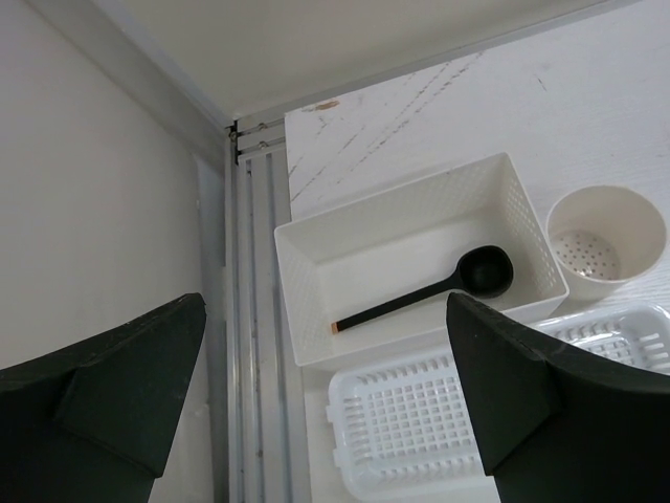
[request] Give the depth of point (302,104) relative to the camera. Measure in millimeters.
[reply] 527 millimeters.
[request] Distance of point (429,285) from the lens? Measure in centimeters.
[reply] 39 centimeters.
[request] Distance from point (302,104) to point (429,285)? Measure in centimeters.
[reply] 30 centimeters.
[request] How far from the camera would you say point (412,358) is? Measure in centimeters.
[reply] 34 centimeters.
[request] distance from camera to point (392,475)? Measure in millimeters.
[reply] 350 millimeters.
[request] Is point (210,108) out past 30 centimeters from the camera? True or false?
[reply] True.
